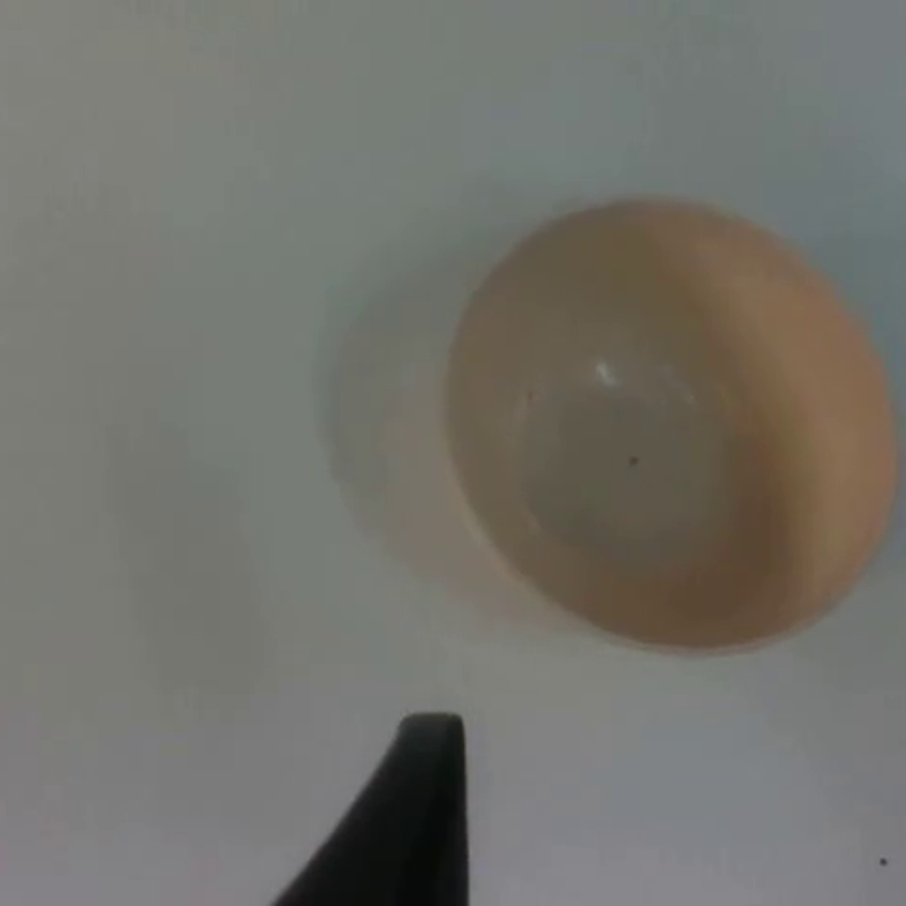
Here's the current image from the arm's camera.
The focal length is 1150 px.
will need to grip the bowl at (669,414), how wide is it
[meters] 0.152 m
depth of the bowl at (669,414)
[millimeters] 429 mm
